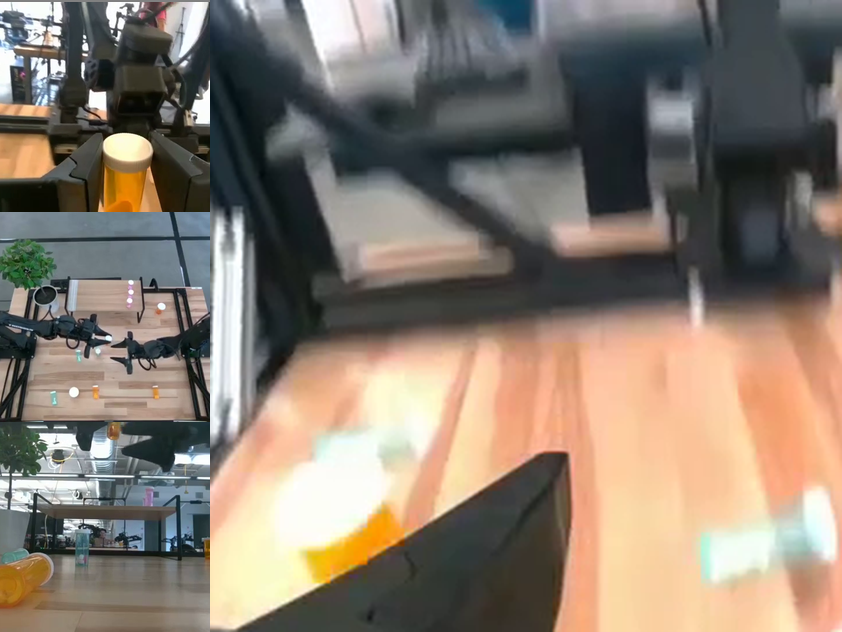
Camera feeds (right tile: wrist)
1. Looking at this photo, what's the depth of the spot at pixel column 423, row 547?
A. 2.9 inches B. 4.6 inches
A.
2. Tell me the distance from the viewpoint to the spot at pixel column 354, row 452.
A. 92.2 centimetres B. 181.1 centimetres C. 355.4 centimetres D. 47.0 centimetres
D.
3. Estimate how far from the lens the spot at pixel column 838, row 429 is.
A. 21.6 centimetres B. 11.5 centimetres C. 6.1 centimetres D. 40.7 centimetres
D.
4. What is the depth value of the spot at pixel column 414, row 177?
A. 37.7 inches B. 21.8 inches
B.
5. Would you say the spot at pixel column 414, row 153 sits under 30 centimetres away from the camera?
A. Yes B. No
B.
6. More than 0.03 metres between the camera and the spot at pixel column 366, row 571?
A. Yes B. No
A.
